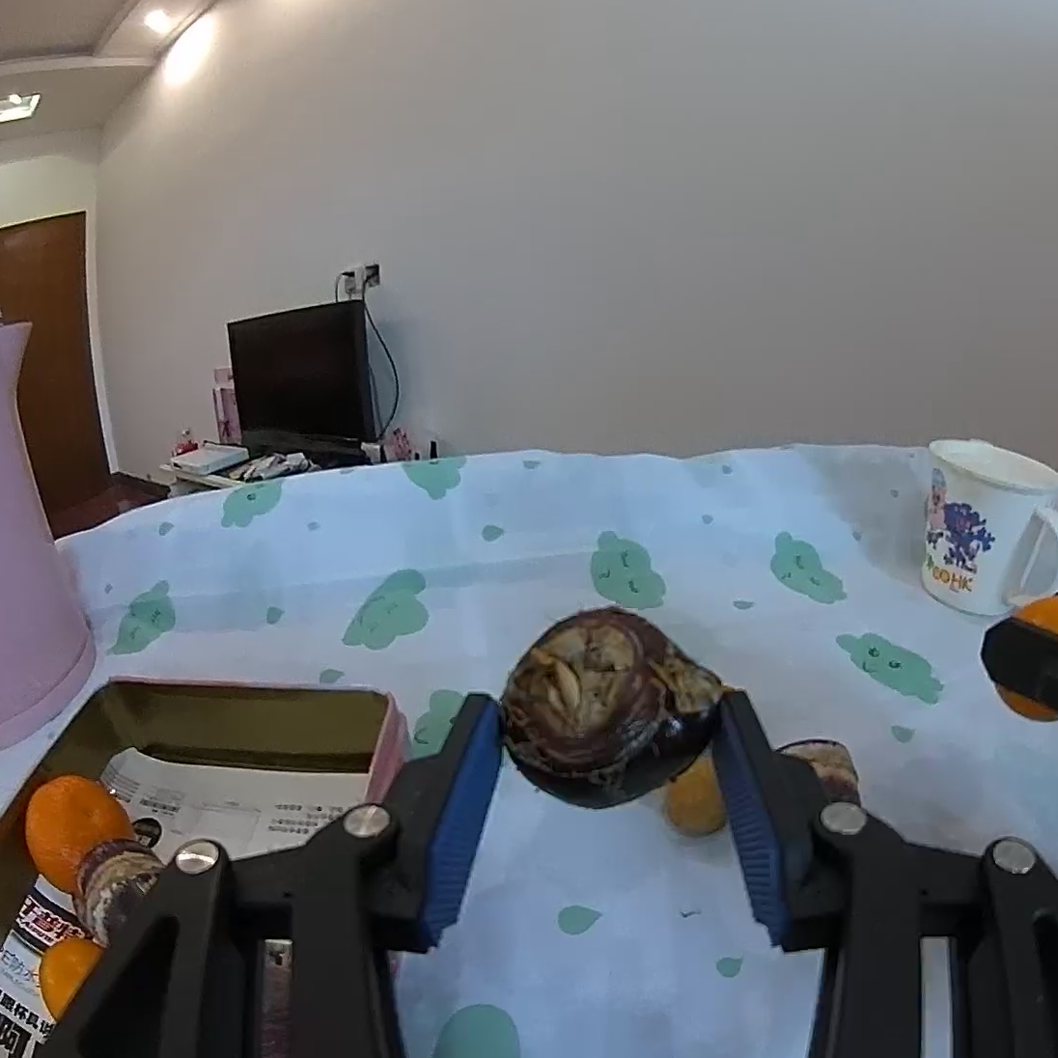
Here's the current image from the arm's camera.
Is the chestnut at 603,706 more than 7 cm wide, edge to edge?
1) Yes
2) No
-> 2)
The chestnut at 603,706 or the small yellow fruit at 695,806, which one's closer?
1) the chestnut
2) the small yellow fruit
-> 1)
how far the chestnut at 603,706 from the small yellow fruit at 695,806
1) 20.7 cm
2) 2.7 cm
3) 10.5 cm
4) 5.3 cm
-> 3)
